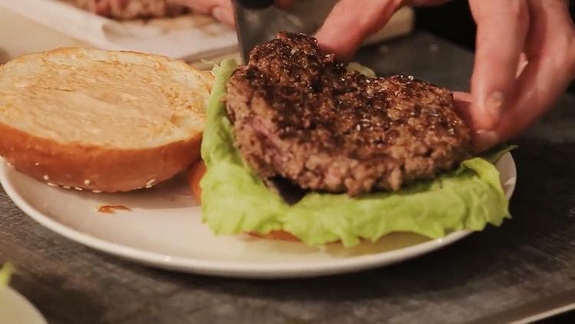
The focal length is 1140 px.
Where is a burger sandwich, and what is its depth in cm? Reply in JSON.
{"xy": [336, 153], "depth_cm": 49.9}
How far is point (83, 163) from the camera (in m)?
0.545
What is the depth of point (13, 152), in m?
0.554
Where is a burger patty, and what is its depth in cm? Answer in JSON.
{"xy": [338, 120], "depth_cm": 52.5}
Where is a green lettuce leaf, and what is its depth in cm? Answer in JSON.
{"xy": [338, 210], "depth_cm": 49.6}
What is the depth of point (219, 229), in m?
0.501
